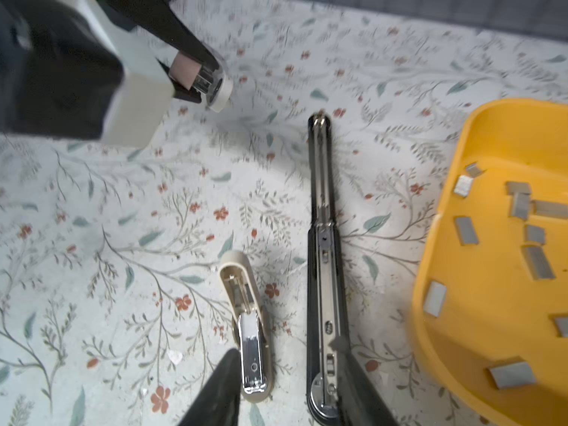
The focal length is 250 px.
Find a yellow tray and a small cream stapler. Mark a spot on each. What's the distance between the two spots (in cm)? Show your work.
Yellow tray: at (496, 280), depth: about 21.6 cm
Small cream stapler: at (247, 311), depth: about 21.1 cm
Offset across the image: about 21.5 cm
Depth offset = 21.6 - 21.1 = 0.5 cm
Distance = sqrt(offset across the image^2 + depth offset^2) = sqrt(21.5^2 + 0.5^2) = 21.5 cm
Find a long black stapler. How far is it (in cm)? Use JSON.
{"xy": [322, 253], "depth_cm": 22.4}
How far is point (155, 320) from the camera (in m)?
0.24
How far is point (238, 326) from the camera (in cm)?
20.9
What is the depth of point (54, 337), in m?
0.25
